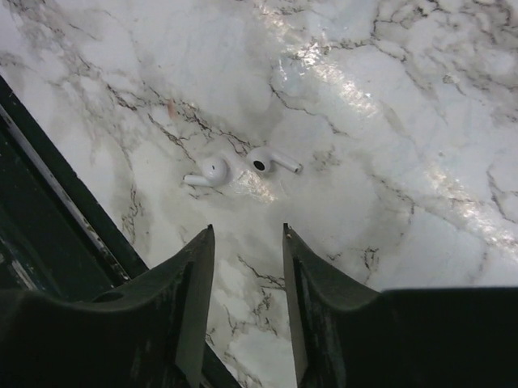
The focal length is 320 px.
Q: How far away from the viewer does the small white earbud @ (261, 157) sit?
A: Maybe 18.3 cm.
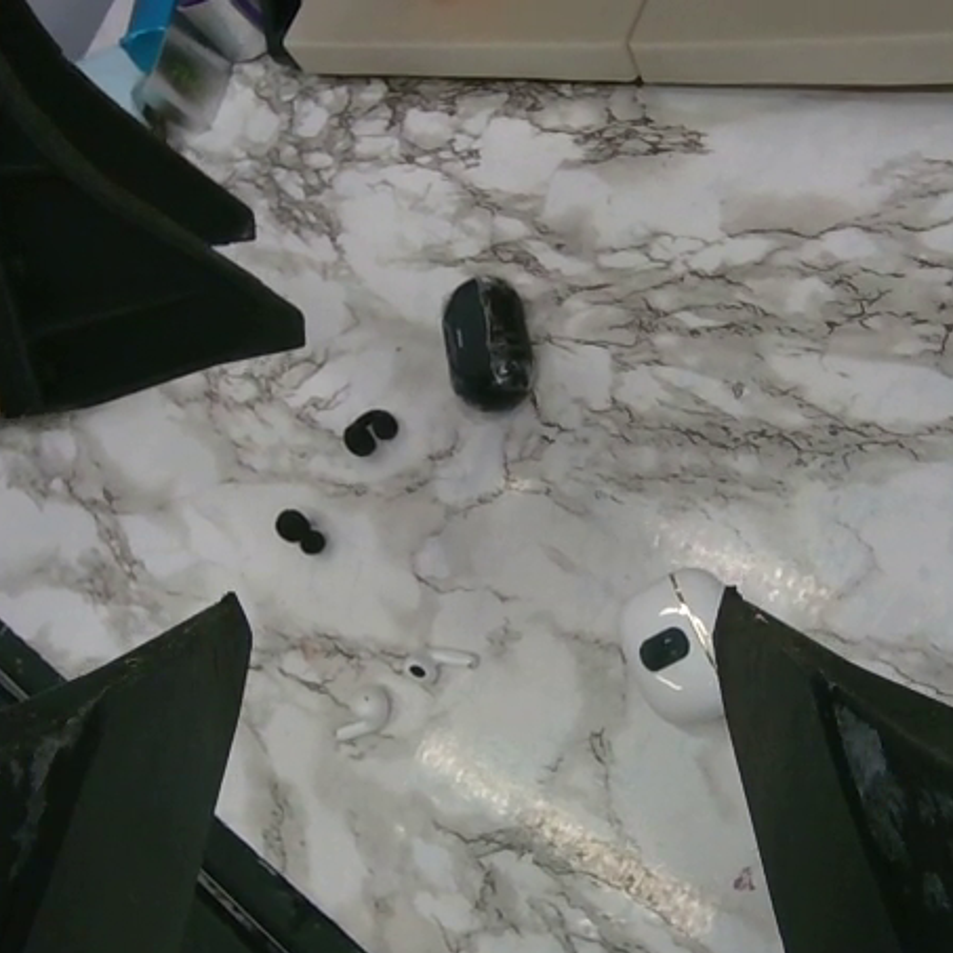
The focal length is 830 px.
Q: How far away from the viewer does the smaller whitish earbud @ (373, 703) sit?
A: Maybe 36.3 cm.
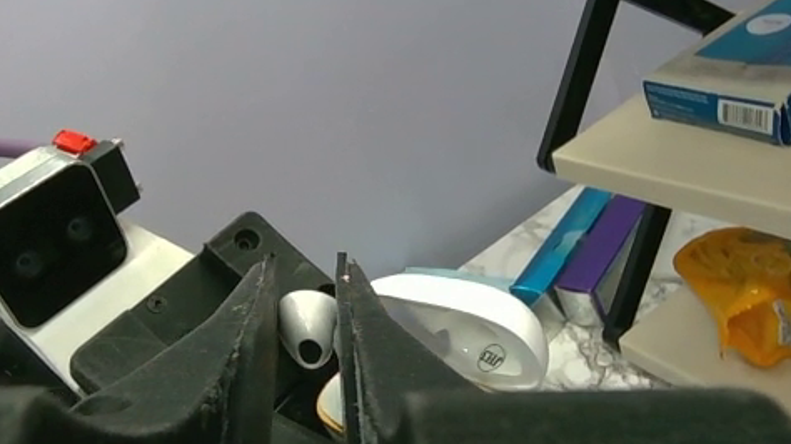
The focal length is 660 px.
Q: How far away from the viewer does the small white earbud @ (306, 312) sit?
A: Maybe 18.4 cm.
